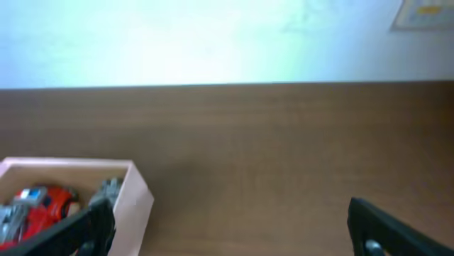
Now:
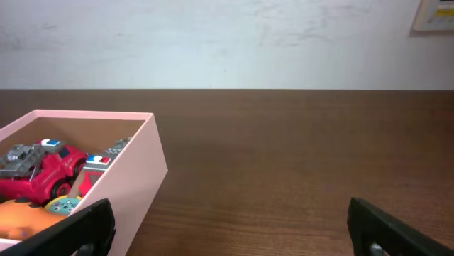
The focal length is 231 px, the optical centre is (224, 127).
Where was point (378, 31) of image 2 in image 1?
[361, 28]
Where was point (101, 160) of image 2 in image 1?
hidden
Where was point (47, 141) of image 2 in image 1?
[27, 192]
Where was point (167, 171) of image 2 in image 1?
[153, 201]
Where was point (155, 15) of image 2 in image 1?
[121, 12]
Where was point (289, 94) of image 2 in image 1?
[270, 93]
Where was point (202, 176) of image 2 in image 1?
[188, 204]
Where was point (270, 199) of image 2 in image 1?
[252, 228]
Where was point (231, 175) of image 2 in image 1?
[215, 201]
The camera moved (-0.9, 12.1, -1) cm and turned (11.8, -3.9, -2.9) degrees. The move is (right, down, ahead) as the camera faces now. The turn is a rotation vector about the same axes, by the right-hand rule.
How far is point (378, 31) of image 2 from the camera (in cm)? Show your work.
Match in image 1: (361, 28)
Lens distortion: small
With the camera's turn undone = (361, 28) rotated by (-11.8, 3.9, 2.9) degrees = (377, 85)
Parallax in y = 85 - 31 = 54 px
Pixels from centre = 85 - 127 = -42 px
Depth = (focal length * move down - pixels from centre * move ahead) / parallax = (231 * 12.1 - (-42) * (-1)) / 54 = (2795.1 - 42) / 54 = 2753.1 / 54 = 51.0 cm
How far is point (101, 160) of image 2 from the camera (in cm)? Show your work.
Match in image 1: hidden, so can't triangulate
Estimated depth: about 26.0 cm
